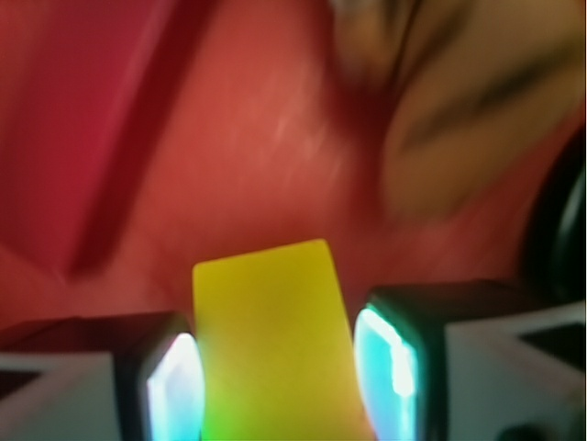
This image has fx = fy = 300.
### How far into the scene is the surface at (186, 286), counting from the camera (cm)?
The estimated depth of the surface at (186, 286) from the camera is 7.8 centimetres.

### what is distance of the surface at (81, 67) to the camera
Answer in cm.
The surface at (81, 67) sits 6.7 centimetres from the camera.

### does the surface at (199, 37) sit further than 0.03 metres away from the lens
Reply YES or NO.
YES

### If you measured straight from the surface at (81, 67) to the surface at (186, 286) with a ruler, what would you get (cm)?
A string stretched from the surface at (81, 67) to the surface at (186, 286) would measure 5.9 centimetres.

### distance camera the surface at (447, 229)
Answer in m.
The surface at (447, 229) lies at roughly 0.075 metres from the camera.

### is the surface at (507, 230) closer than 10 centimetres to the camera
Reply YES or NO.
YES

